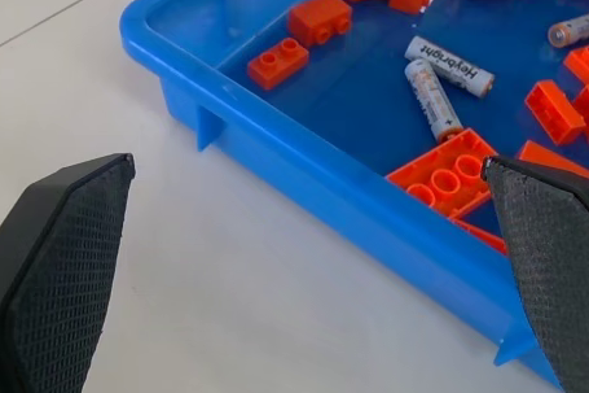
Input: What distance is there between the orange brick located at (x=272, y=66) and the battery located at (x=453, y=69)? Tell me briefly.
Output: About 91 mm, straight-line.
Input: What does the orange brick located at (x=272, y=66) measure across? Tell me briefly.
Output: Probably around 16 mm.
Input: From this vantage point, how far off is the battery located at (x=453, y=69)? Tell me briefly.
Output: About 254 mm.
Input: From end to end, how long is the orange brick located at (x=272, y=66)? Tell me briefly.
Output: I'd guess 30 mm.
